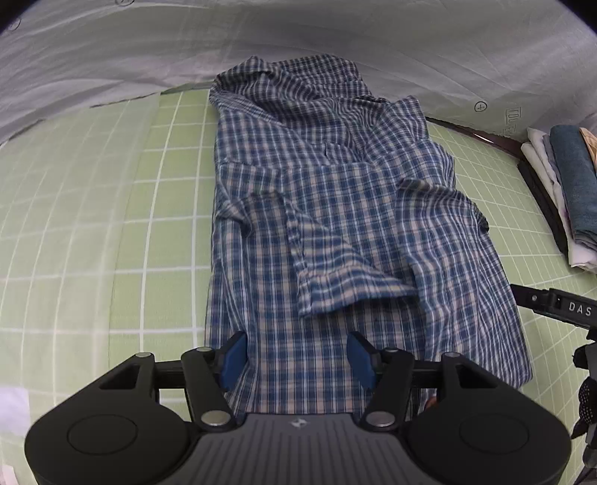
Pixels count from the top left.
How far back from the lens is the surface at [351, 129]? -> 287 mm.
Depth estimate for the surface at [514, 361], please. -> 196 mm.
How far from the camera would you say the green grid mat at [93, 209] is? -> 188 mm.
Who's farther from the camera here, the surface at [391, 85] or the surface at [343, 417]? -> The surface at [391, 85].
